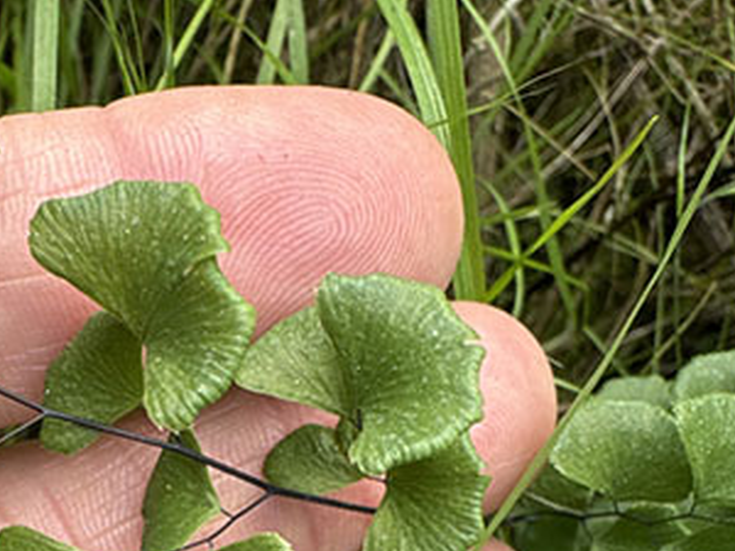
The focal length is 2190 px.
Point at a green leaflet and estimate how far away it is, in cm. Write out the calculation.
Location: (155, 285)
Edges: (94, 192), (224, 390)
Size in the image = sqrt((224 - 94)^2 + (390 - 192)^2) = 237 px
Actual size: about 1.9 cm
Distance = focal length * actual size / size in the image = 2190 * 1.9 / 237 = 17.6 cm
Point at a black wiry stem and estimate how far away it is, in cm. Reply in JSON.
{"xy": [113, 429], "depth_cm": 18.4}
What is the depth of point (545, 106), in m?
0.226
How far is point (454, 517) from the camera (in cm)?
18.5
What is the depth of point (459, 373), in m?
0.178
